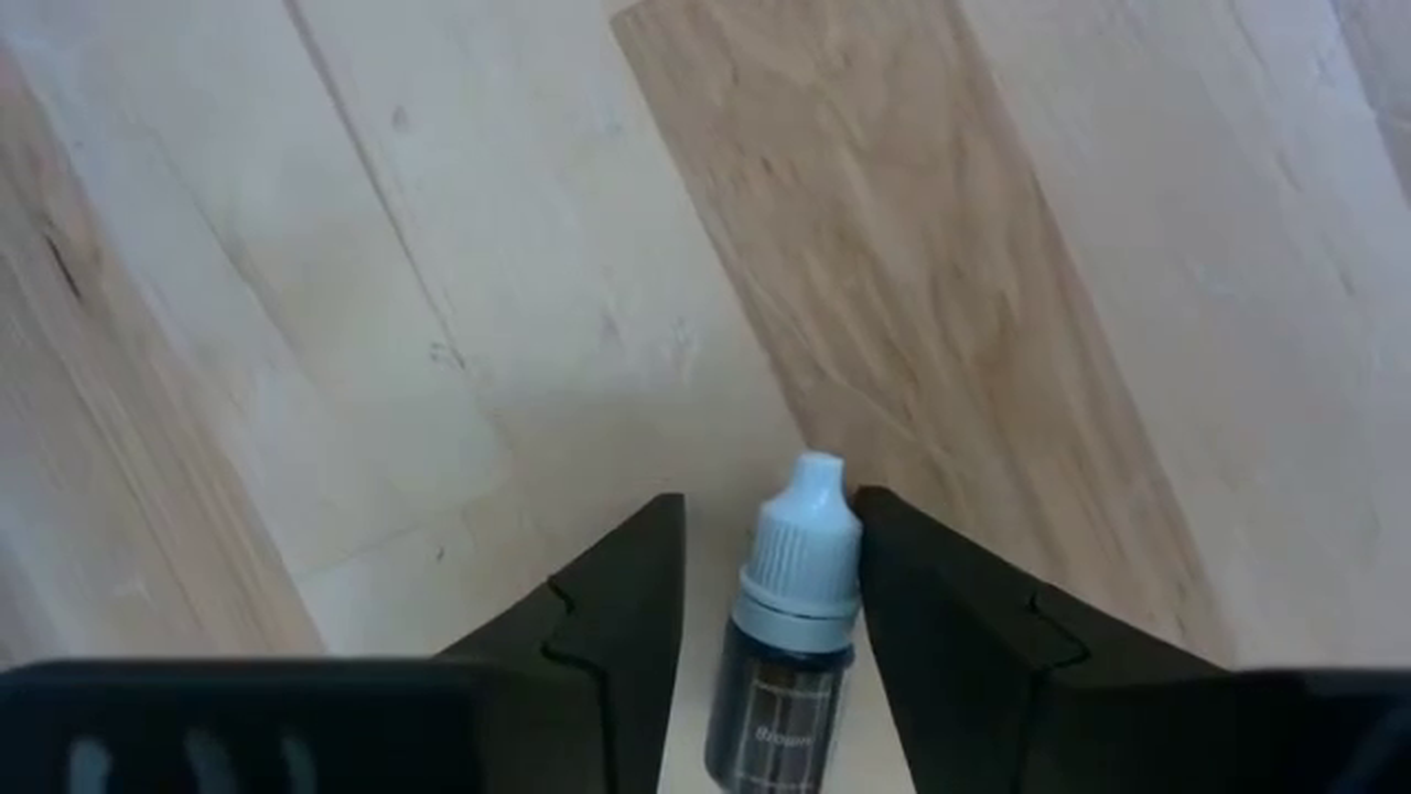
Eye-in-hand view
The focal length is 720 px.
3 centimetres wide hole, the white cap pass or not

Yes

